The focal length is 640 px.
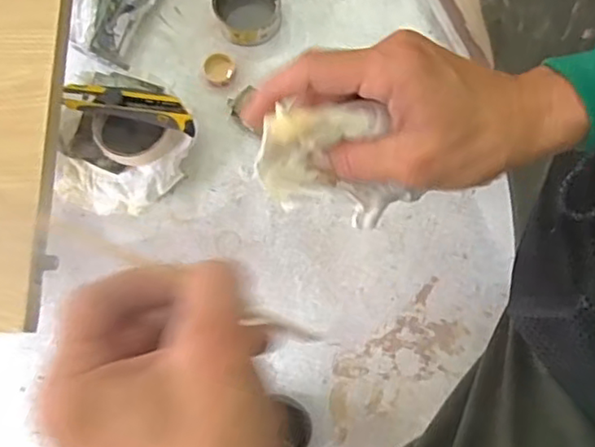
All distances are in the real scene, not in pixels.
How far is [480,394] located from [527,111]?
0.18 metres

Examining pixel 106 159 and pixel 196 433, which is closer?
pixel 196 433

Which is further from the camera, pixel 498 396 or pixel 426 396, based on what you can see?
pixel 426 396

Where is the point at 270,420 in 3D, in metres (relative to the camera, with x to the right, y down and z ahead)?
(-0.009, 0.066, 0.221)

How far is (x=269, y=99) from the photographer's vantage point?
313 millimetres

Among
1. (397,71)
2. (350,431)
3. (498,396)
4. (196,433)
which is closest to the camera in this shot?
(196,433)

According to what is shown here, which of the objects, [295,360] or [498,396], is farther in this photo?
[295,360]

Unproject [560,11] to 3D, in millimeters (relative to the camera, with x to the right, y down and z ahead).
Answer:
(237, -190, 556)

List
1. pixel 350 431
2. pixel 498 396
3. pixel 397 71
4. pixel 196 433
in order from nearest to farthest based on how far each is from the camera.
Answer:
pixel 196 433, pixel 397 71, pixel 498 396, pixel 350 431

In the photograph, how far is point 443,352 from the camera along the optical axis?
724 millimetres

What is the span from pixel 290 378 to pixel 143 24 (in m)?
0.49

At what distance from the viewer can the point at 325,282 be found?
29.42 inches

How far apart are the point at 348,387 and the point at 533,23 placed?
42.8 centimetres

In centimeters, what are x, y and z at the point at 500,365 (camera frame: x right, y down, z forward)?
(12.7, 8.8, 40.2)

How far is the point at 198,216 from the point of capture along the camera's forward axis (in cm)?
76.6

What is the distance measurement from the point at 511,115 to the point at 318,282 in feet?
1.54

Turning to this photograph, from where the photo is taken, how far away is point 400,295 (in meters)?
0.74

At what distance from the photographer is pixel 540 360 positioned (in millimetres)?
393

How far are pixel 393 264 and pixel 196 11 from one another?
1.362ft

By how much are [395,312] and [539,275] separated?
33.7 centimetres

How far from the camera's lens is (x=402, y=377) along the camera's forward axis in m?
0.72

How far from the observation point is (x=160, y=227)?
2.509 ft

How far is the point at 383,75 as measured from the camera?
11.38 inches
